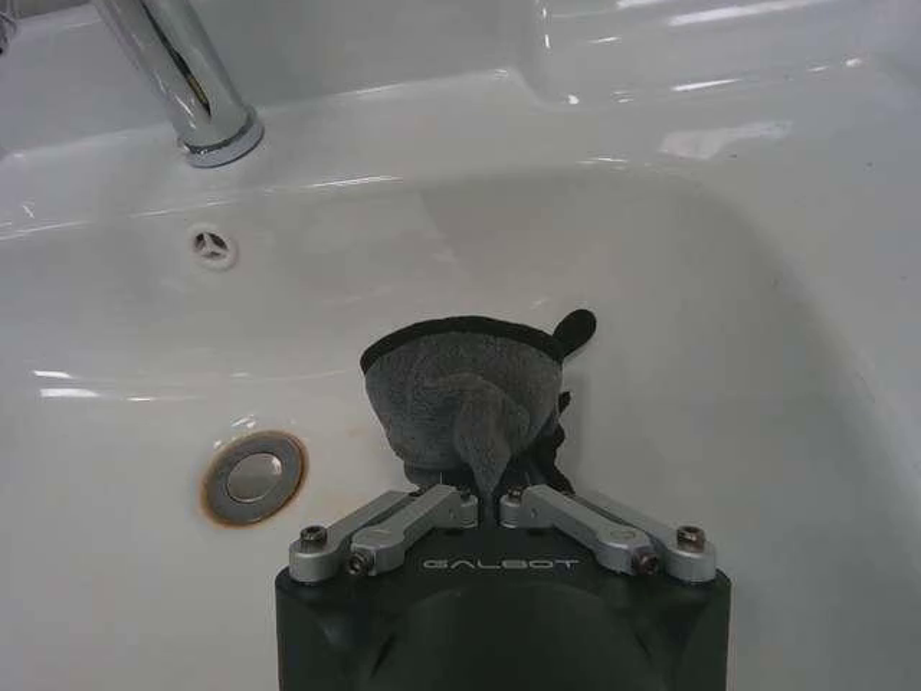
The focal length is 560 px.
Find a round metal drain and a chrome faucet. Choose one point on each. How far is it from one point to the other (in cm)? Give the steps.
Round metal drain: at (256, 474), depth ≈ 33.4 cm
Chrome faucet: at (161, 35), depth ≈ 27.3 cm
Difference in the image plane ≈ 23.1 cm
Depth difference = 33.4 − 27.3 = 6.1 cm
Total distance = √(difference in the image plane² + depth difference²) = √(23.1² + 6.1²) = 23.9 cm
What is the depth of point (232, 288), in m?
0.328
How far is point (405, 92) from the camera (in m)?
0.333
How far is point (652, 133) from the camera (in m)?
0.270
